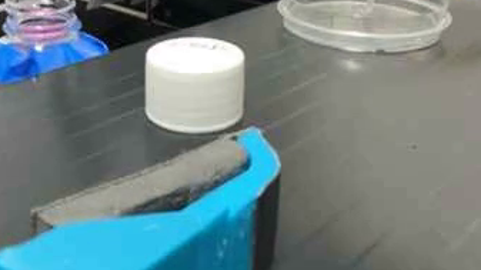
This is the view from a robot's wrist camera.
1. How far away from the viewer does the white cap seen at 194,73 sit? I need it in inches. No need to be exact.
9 in
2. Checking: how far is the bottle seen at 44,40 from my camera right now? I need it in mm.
314 mm
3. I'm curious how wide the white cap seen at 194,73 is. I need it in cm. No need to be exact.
4 cm
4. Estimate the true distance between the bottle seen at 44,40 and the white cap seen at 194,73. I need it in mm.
114 mm
